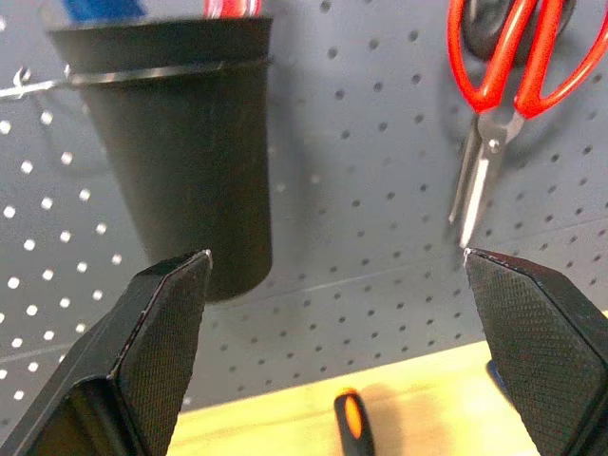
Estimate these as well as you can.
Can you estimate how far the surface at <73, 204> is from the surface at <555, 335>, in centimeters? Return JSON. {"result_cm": 25.6}
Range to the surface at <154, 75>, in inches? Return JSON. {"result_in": 4.8}
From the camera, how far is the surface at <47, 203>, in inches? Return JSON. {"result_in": 9.1}
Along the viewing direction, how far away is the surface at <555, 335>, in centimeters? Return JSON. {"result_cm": 6.7}
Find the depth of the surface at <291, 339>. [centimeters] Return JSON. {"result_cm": 32.4}
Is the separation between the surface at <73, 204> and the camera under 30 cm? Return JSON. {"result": true}
